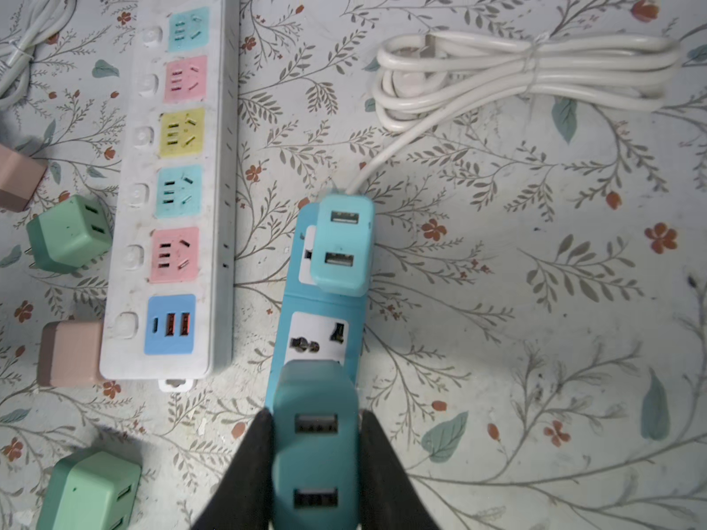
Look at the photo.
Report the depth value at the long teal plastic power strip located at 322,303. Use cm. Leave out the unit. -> 17.2
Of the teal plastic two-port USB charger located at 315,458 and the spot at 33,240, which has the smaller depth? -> teal plastic two-port USB charger located at 315,458
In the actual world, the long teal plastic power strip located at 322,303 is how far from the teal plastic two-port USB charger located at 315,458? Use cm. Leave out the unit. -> 9.4
